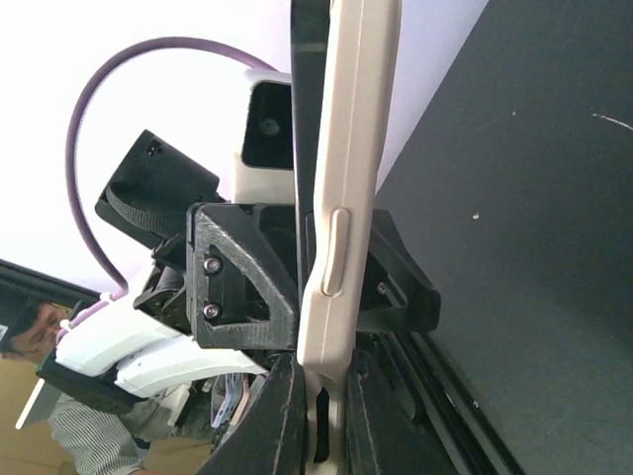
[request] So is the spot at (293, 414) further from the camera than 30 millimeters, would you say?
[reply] yes
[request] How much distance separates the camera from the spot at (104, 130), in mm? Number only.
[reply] 592
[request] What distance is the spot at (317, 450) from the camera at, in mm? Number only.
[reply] 87
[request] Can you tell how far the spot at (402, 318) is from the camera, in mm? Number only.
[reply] 155
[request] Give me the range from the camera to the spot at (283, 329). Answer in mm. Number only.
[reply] 128
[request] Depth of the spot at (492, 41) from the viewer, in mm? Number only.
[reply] 484
